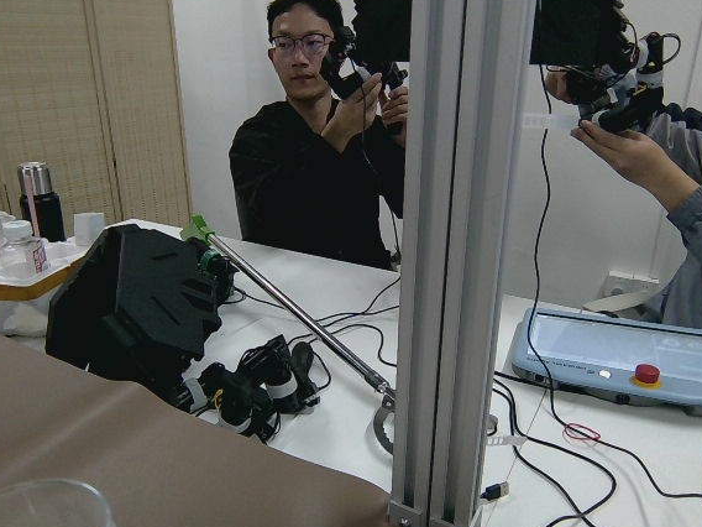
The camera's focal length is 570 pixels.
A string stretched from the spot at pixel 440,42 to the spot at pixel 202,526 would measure 38.9 cm.
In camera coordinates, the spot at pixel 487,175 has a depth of 32.3 cm.
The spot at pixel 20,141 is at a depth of 183.5 cm.
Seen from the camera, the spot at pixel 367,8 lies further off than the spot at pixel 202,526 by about 54.8 cm.
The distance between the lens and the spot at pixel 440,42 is 31.3 cm.
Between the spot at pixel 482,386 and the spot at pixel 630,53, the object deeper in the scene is the spot at pixel 630,53.
